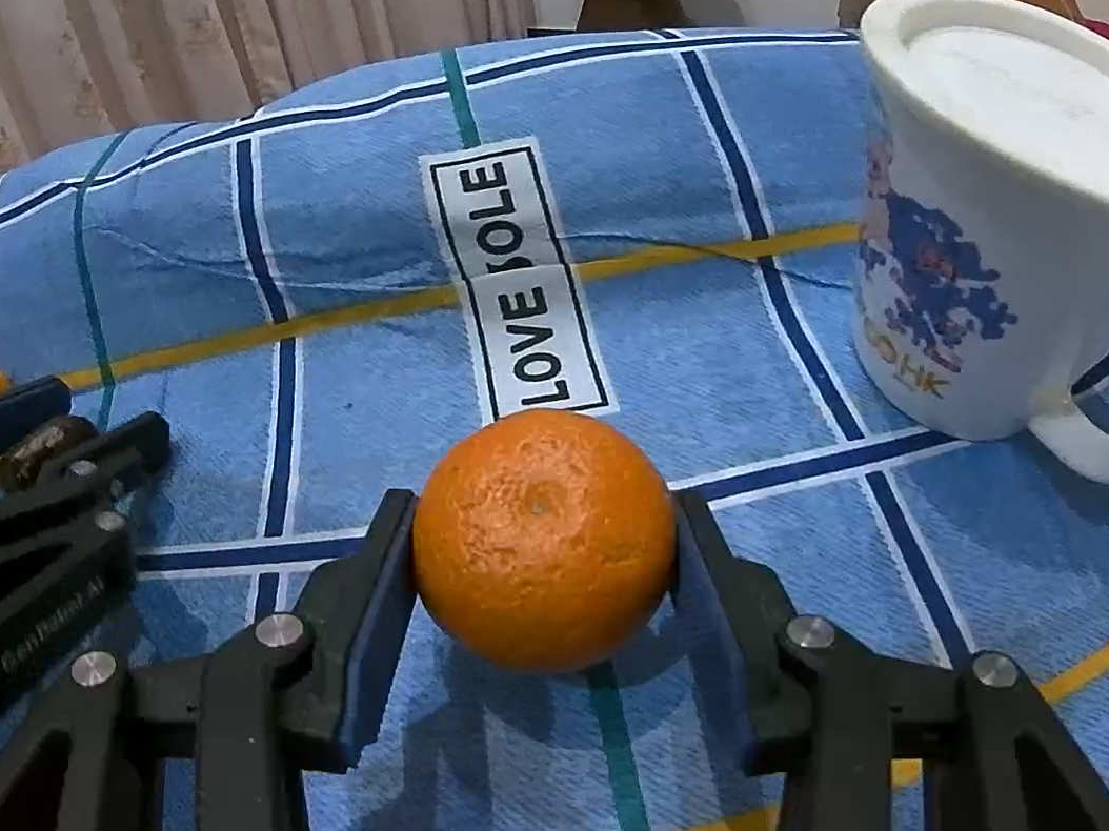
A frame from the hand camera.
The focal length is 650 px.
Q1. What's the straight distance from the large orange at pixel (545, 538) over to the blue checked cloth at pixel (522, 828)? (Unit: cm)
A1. around 6.5 cm

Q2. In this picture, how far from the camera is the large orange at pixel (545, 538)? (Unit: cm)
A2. around 9.5 cm

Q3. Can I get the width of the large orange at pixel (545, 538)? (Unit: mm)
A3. around 44 mm

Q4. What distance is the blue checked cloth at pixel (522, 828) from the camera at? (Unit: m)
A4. around 0.099 m

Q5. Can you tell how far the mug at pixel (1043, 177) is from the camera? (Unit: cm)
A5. around 8.5 cm

